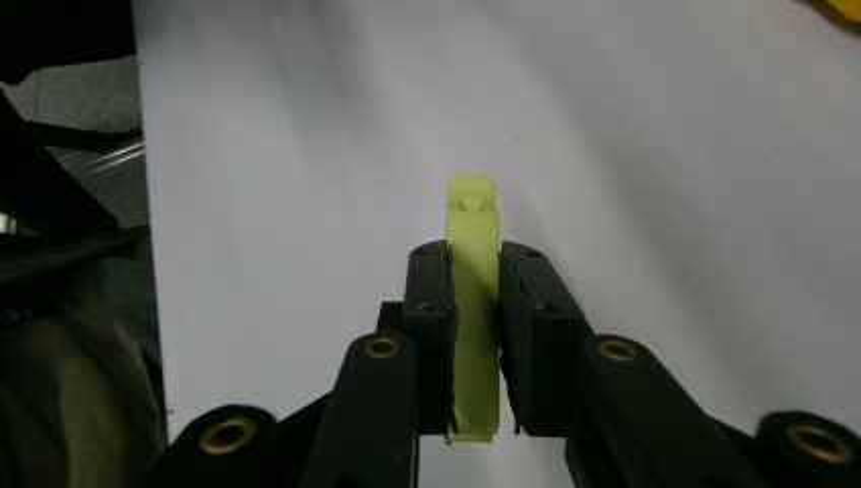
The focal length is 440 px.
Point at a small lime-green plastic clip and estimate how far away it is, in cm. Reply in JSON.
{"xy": [474, 218], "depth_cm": 9.4}
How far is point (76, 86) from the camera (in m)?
1.291
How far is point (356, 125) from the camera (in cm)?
21.0
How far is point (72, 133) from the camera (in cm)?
107.5
